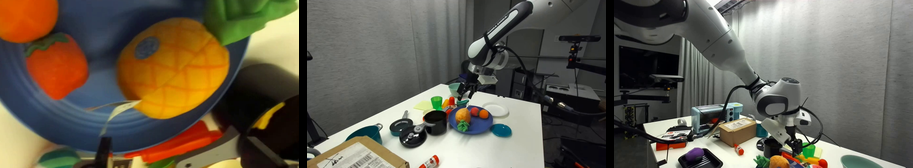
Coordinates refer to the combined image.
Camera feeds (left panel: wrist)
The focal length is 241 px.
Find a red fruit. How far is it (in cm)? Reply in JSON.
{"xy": [58, 67], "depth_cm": 19.9}
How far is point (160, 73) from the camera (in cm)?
18.7
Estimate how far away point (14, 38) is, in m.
0.18
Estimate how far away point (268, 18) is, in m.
0.19
